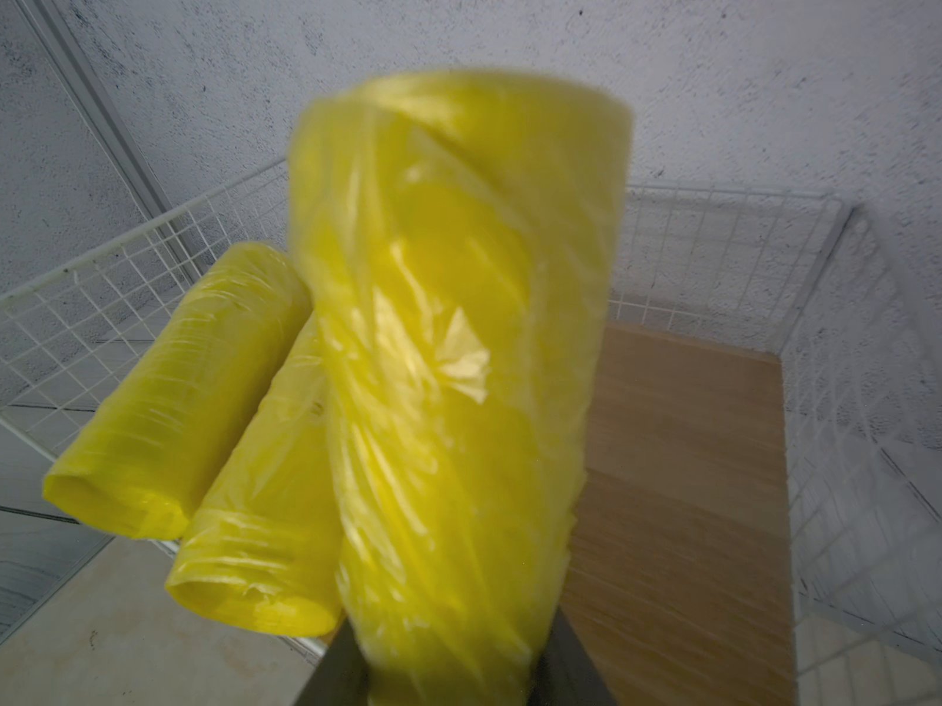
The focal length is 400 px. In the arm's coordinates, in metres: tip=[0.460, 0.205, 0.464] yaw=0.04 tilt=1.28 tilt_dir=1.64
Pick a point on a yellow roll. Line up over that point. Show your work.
Yellow roll: at (133, 474)
Where the gripper would land: (474, 654)
Offset right in the picture ≈ -0.114 m
Offset up in the picture ≈ 0.043 m
Picture right, in the arm's axes = (cos(yaw), sin(yaw)) = (cos(0.04), sin(0.04)) = (0.999, 0.040)
Picture up, in the arm's axes = (-sin(yaw), cos(yaw)) = (-0.040, 0.999)
Move = offset right · picture right + offset up · picture up = -0.114 · (0.999, 0.040) + 0.043 · (-0.040, 0.999) = (-0.116, 0.038) m
New position = tip + move = (0.460, 0.205) + (-0.116, 0.038) = (0.344, 0.243) m
Length of the move = √((-0.116)² + 0.038²) = 0.122 m
Lined up before moving (within 0.02 m)? 0.122 ≥ 0.02, so no
